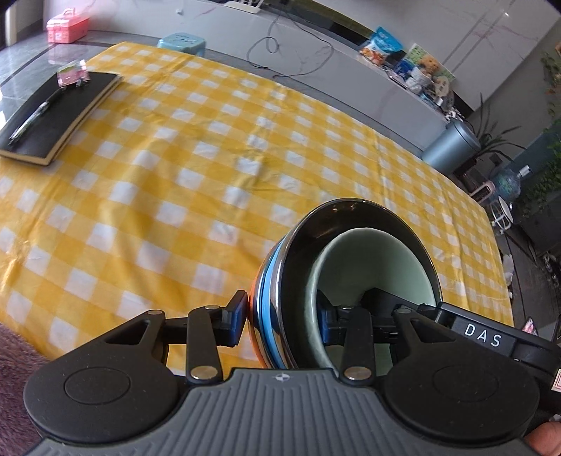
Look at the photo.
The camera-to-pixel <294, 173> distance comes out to 0.38 meters.
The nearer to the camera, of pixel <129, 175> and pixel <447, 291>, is pixel <129, 175>.
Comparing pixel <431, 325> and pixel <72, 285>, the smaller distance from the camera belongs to pixel <431, 325>.
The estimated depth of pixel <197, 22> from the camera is 1.07 meters.
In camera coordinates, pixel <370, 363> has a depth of 0.06 meters.
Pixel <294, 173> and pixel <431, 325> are 0.32 meters apart.
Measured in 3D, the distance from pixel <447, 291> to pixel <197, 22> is 1.67 meters.
